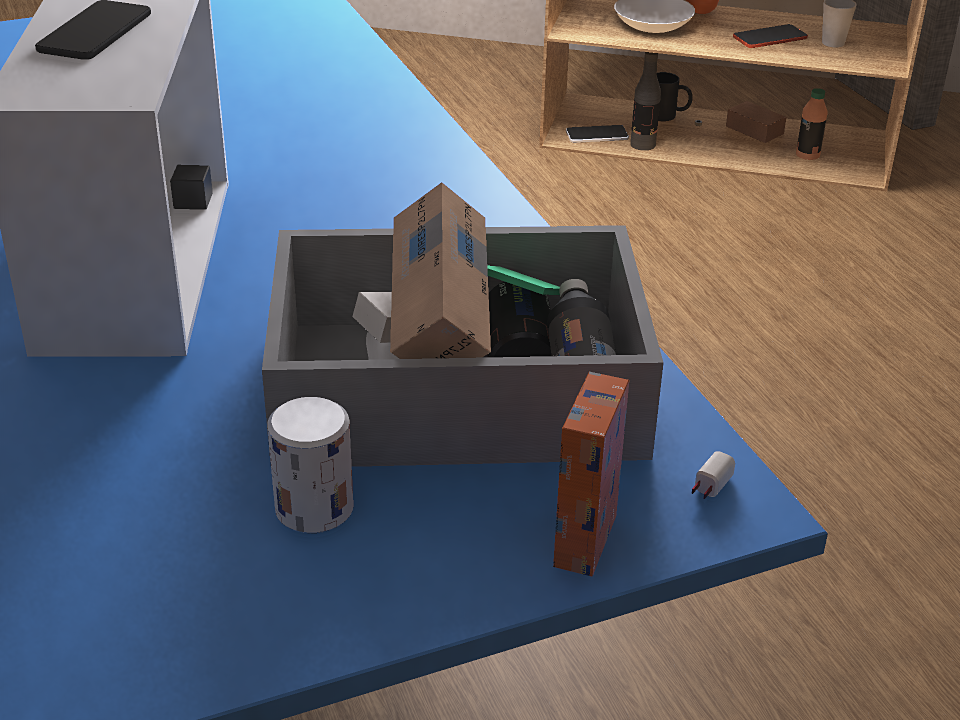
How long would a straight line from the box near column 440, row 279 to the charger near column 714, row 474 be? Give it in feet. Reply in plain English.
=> Straight line: 1.1ft.
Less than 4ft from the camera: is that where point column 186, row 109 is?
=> no
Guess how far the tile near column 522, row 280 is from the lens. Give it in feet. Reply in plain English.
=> It's about 4.7ft away.
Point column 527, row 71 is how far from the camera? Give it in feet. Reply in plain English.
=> Somewhere near 11.9ft.
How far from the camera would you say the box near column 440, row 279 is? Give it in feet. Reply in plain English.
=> It's roughly 4.4ft from the lens.
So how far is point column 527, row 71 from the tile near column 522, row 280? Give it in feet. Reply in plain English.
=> My estimate is 7.5ft.
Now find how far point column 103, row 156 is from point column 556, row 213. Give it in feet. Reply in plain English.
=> ~5.7ft
